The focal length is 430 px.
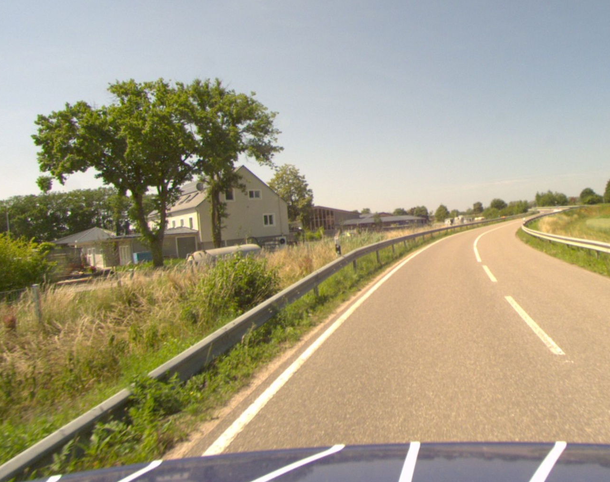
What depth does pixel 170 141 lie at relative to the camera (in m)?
34.5

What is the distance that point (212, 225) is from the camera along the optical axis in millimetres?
52246

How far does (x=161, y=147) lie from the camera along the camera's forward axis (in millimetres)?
35542

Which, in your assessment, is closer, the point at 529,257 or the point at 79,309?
the point at 79,309

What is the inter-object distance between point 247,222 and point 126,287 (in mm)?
42659

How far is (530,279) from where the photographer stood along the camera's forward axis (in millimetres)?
10765

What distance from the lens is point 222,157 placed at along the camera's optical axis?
120 feet

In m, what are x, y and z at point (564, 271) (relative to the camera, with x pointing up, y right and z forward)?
(-0.99, 8.16, 12.08)

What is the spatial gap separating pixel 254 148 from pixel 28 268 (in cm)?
2225

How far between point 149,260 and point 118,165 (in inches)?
460

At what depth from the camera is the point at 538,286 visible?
9621mm

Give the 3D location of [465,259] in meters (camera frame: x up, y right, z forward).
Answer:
(-0.82, 6.69, 16.90)

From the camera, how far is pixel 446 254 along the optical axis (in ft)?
63.8

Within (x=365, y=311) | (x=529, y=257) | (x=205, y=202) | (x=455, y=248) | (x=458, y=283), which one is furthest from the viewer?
(x=205, y=202)

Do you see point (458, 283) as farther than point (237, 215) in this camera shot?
No

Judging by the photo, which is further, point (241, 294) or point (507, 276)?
point (507, 276)

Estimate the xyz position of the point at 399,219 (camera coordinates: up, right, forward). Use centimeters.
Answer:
(382, 1779, 7788)

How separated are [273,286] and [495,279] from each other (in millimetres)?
5956

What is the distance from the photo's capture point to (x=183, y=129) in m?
34.2

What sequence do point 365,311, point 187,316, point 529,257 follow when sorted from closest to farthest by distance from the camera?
1. point 365,311
2. point 187,316
3. point 529,257

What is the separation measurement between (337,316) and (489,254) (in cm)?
1324

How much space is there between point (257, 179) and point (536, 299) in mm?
48711

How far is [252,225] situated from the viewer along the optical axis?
54.7 metres
